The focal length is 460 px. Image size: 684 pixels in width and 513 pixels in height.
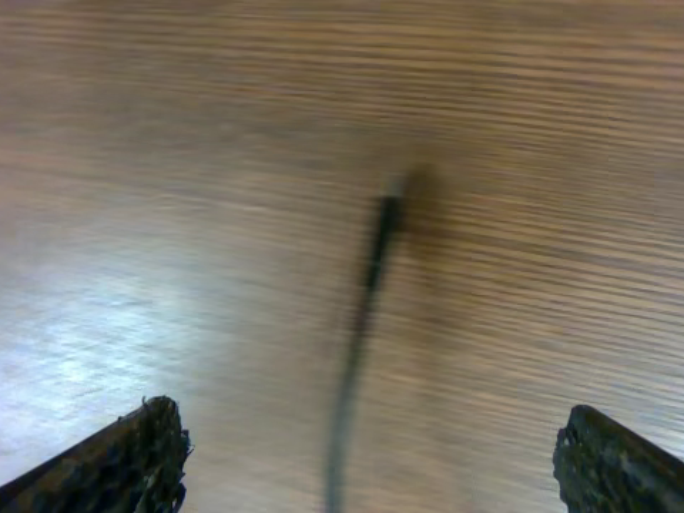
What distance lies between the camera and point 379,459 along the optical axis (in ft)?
0.49

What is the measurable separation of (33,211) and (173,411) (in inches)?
5.13

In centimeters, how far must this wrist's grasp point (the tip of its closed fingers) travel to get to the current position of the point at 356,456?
6.5

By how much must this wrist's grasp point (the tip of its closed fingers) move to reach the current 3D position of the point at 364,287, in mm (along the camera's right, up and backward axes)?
(0, 25, -47)

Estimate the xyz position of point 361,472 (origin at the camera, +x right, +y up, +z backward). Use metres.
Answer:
(0.007, -0.071, -0.152)

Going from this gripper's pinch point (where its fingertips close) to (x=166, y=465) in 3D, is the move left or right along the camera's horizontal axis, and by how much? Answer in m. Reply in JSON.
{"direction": "left", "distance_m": 0.040}

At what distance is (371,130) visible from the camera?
0.13 meters

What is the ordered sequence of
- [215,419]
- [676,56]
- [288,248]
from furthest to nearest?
[215,419], [288,248], [676,56]

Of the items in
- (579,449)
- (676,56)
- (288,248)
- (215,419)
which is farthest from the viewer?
(215,419)

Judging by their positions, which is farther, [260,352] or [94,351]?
[94,351]

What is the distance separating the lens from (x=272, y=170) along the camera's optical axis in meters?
0.15

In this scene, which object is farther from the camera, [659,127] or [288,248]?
[288,248]

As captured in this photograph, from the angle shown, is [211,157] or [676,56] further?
[211,157]

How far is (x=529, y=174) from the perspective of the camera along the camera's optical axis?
0.12m

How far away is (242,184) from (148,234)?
0.136ft

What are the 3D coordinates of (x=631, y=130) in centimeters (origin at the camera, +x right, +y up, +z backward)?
(7.3, 3.2, -11.0)

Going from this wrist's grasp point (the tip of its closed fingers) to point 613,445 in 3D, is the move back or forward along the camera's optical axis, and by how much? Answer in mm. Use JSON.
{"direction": "back", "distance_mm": 22}

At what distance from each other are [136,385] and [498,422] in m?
0.13

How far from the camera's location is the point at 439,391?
13.8cm

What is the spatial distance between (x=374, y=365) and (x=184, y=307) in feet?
0.23

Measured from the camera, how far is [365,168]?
13.5cm

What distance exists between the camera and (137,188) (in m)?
0.16

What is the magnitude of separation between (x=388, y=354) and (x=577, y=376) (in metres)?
0.05

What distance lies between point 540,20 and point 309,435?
0.465ft

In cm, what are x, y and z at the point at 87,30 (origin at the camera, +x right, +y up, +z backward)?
(-8.5, 7.6, -16.1)

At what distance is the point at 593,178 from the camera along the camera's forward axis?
115 millimetres

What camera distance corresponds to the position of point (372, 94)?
0.431 feet
